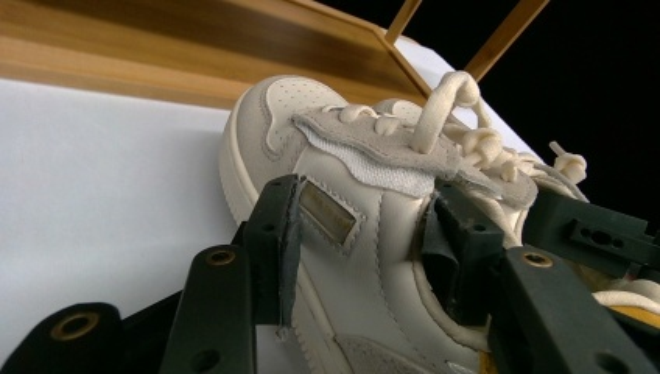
Prompt: Quick one: the spot at (x=530, y=190) or the spot at (x=492, y=251), which is farther out from the camera? Tell me briefly.
Response: The more distant is the spot at (x=530, y=190).

Prompt: please estimate depth for the spot at (x=117, y=351)
Use centimeters. Round it. Tell me briefly.
Response: 6 centimeters from the camera.

Prompt: Say the depth of the spot at (x=240, y=164). Use centimeters. Round it. Tell me briefly.
Response: The spot at (x=240, y=164) sits about 13 centimeters away.

